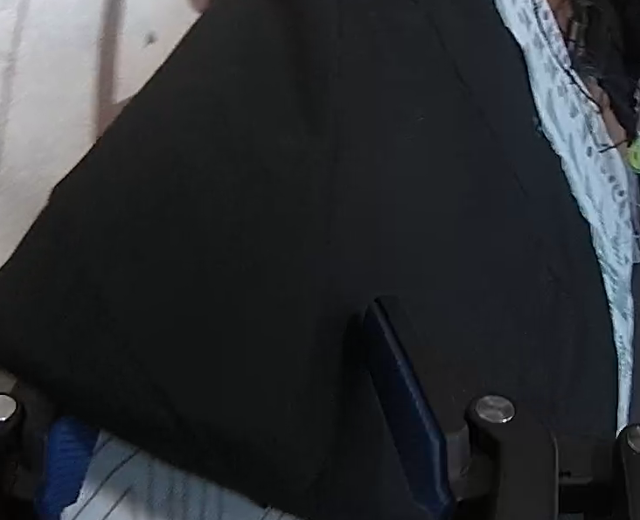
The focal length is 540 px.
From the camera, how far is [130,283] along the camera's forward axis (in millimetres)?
110

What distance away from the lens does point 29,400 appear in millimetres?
87

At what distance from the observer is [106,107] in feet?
0.407

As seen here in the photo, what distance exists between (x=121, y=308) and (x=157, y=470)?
0.047m

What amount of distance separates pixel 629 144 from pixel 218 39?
3.933 ft

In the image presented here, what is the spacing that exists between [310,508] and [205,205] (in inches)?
3.73

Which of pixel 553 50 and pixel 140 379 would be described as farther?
pixel 553 50

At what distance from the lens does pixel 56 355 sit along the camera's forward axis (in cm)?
9.4

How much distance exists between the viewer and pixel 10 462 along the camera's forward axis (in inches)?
2.82

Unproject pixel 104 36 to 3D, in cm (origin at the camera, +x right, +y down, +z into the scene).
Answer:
(-5.6, -5.8, 12.5)

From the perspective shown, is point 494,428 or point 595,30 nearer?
point 494,428

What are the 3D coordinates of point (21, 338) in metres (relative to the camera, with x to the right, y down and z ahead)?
(-0.055, 0.017, 0.091)

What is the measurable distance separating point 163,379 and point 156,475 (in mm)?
34

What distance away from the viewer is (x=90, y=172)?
0.361 ft

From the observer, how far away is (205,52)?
0.140 m

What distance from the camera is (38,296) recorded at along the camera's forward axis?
0.313 ft

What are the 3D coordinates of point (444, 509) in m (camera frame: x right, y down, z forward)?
(0.020, 0.039, 0.076)

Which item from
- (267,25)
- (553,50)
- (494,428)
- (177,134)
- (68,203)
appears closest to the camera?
(494,428)

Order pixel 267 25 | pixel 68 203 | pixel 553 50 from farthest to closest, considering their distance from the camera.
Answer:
pixel 553 50 > pixel 267 25 > pixel 68 203

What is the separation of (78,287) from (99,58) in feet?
0.203

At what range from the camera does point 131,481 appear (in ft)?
0.389

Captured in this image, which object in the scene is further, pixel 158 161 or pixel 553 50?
pixel 553 50

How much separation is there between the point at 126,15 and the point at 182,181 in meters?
0.053
